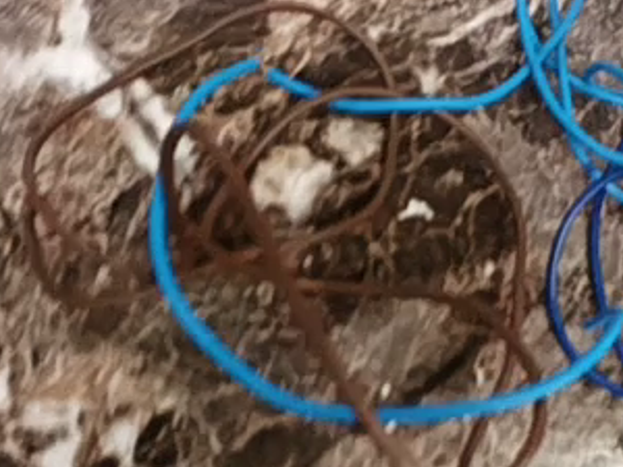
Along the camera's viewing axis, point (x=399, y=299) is 0.116 metres out.
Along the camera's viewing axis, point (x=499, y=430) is 0.115 metres out.
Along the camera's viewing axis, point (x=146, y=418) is 0.101 metres out.
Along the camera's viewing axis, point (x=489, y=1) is 0.137 metres out.
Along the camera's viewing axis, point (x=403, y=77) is 0.127 metres out.
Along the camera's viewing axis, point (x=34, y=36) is 0.110 metres out.
